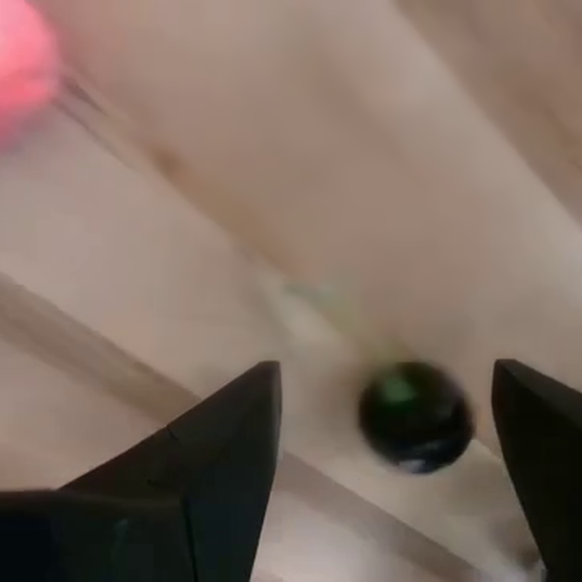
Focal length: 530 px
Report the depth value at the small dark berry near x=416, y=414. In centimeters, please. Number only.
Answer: 11.6
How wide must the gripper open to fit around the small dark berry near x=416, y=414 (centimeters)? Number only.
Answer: 2.7
